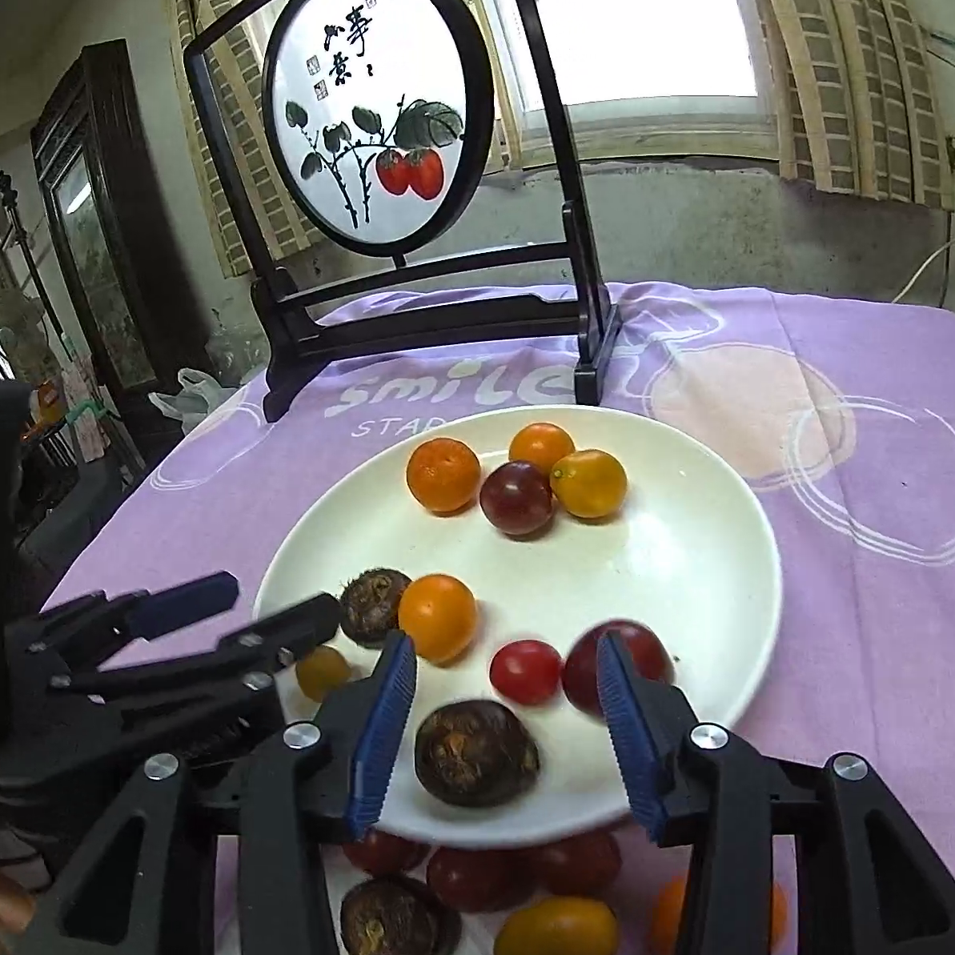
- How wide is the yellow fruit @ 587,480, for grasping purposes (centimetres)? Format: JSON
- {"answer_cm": 3.8}
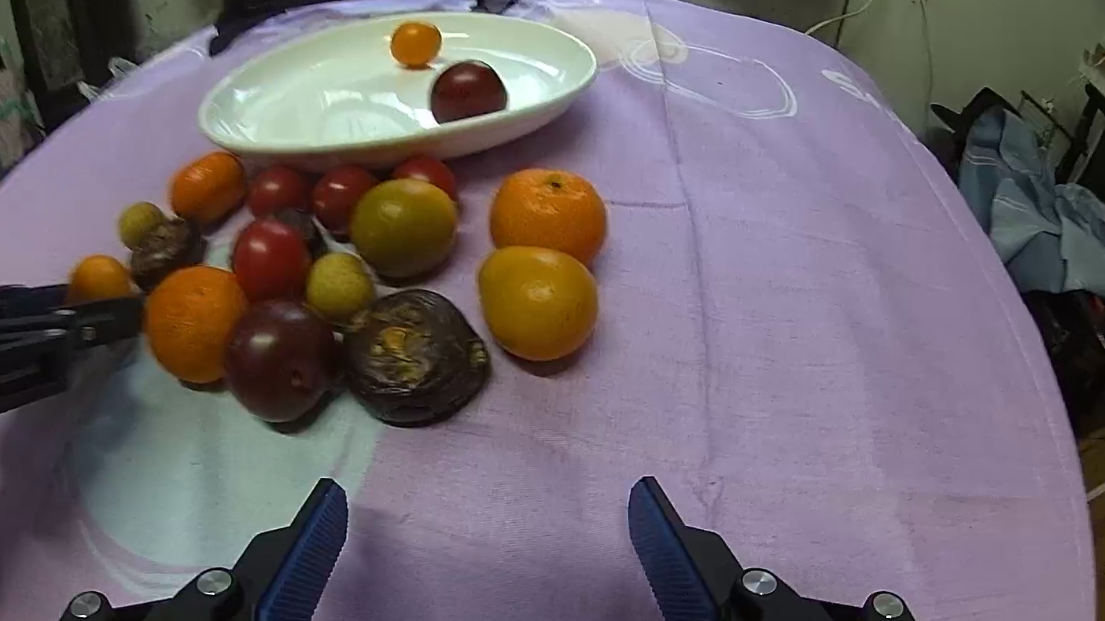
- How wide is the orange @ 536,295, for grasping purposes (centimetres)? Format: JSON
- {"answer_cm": 3.6}
